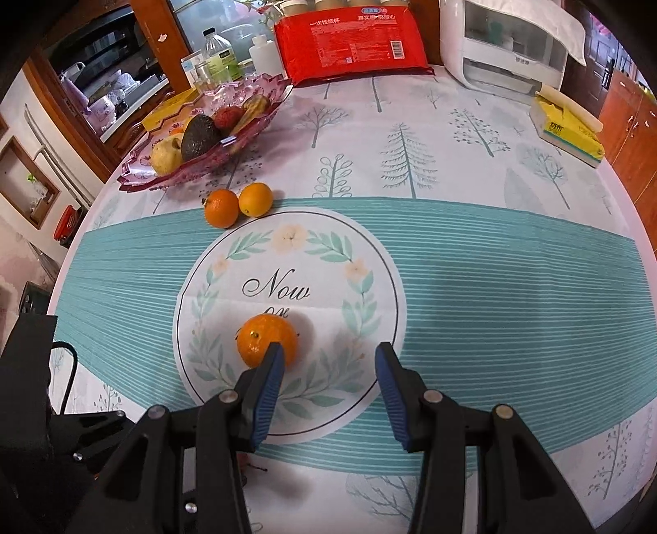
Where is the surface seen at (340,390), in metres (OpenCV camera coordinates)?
(0.007, 0.073, 0.161)

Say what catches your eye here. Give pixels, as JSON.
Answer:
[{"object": "yellow pack", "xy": [568, 131]}, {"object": "white appliance", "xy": [508, 45]}, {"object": "red packet", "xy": [351, 41]}, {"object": "pink glass fruit dish", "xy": [197, 162]}]

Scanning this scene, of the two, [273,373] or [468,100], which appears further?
[468,100]

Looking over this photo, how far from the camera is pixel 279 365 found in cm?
10.8

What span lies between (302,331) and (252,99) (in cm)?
31.1

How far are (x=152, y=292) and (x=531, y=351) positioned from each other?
360 millimetres

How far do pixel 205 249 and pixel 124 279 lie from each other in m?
0.139

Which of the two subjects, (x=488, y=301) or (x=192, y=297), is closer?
(x=488, y=301)

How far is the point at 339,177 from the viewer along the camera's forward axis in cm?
24.4

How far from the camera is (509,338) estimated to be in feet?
0.501

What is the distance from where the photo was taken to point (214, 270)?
0.219 m

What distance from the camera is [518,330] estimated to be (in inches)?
6.04

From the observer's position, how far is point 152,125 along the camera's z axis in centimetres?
45.5

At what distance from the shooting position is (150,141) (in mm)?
292

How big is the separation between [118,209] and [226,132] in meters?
0.271

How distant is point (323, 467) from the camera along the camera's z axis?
138 millimetres

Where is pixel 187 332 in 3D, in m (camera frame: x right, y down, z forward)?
(-0.128, 0.044, 0.197)

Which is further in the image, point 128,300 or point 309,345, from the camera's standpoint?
point 128,300
